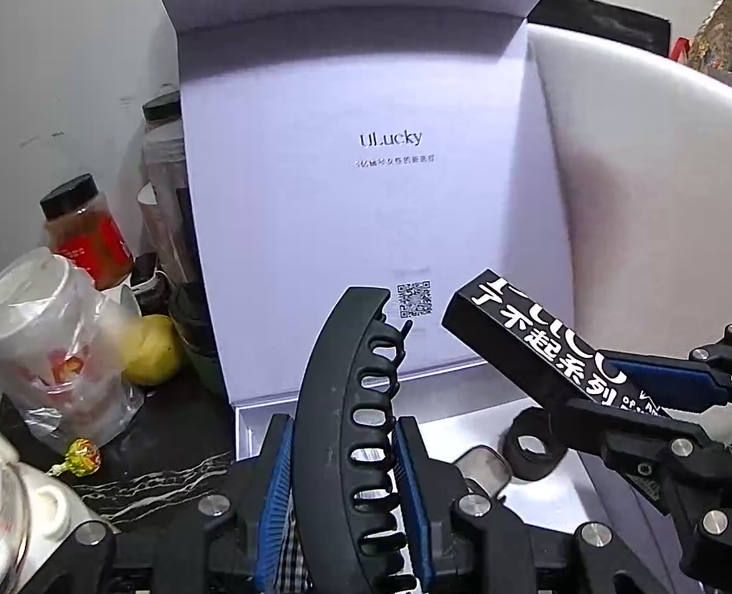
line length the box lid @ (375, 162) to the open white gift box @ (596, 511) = 255 mm.
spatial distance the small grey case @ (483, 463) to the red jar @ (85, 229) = 367 mm.
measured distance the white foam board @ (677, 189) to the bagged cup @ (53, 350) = 369 mm.
